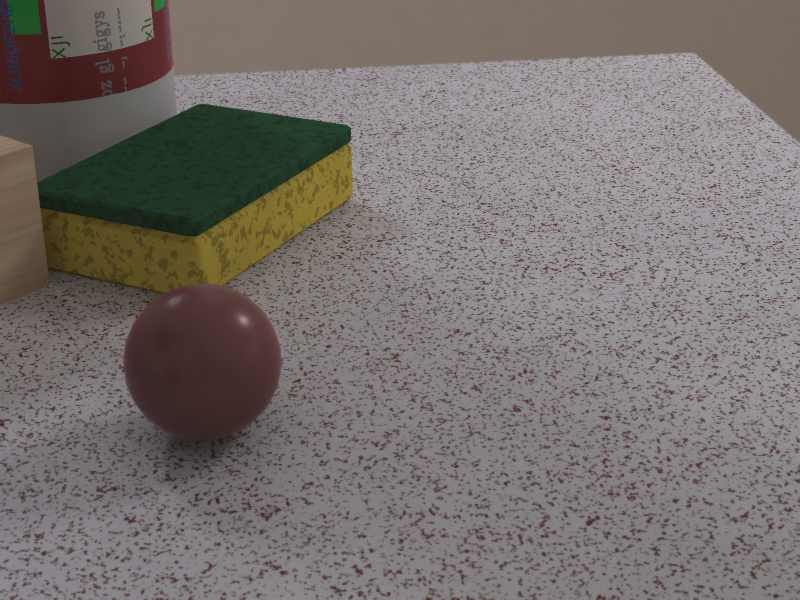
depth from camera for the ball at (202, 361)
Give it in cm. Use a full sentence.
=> From the viewpoint of this photo, the ball at (202, 361) is 34.6cm away.
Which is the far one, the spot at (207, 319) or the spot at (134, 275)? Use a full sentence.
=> Between the spot at (134, 275) and the spot at (207, 319), the one that lies farther from the camera is the spot at (134, 275).
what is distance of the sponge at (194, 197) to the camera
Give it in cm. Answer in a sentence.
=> The distance from the camera to the sponge at (194, 197) comes out to 44.9cm.
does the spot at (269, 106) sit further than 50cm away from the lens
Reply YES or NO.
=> YES
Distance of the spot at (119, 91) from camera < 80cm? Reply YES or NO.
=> YES
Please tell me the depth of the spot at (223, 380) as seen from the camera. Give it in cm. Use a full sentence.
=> In this image, the depth of the spot at (223, 380) is roughly 34.8cm.
